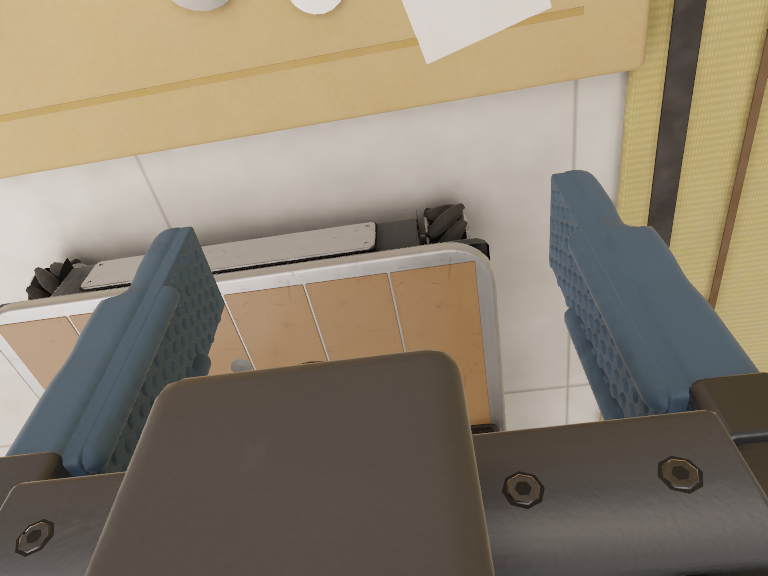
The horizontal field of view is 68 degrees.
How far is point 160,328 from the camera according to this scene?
0.122 meters

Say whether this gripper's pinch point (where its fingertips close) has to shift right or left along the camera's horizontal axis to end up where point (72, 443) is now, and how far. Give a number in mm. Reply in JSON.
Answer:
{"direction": "left", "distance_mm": 51}

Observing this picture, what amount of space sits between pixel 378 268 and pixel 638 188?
326 mm

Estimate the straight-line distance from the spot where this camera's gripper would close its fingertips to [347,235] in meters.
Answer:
0.467

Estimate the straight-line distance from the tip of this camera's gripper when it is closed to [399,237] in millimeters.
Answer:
465

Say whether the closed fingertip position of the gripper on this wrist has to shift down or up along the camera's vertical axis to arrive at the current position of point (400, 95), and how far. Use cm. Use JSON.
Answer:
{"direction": "up", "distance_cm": 17.5}

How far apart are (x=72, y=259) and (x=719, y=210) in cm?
81.7

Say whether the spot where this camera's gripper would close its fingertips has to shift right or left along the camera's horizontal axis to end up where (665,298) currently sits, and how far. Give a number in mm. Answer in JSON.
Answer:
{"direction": "right", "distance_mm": 53}

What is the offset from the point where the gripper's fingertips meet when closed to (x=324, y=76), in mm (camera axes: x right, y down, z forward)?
(-55, -190, 387)

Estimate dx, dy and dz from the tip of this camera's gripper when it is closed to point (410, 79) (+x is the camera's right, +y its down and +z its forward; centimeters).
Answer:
(2.8, -18.8, 38.7)

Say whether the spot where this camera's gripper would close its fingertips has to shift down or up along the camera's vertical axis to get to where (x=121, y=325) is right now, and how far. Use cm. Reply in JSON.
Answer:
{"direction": "down", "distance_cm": 2.0}

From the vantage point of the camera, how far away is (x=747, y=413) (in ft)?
0.260

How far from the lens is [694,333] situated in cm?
9.4

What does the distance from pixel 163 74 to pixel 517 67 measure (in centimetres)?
33.8

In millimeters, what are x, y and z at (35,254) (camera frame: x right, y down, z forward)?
(-459, -44, 748)

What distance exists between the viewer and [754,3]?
541 mm

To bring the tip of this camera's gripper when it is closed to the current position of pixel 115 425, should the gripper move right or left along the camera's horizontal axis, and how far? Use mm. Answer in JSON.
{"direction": "left", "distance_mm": 46}

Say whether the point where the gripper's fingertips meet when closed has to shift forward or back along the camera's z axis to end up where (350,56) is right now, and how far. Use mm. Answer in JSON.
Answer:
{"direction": "forward", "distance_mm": 374}

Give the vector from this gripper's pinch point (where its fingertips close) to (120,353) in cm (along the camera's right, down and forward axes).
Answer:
(-5.1, 2.6, -4.3)

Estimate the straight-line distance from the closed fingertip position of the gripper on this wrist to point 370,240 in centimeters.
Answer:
44.9
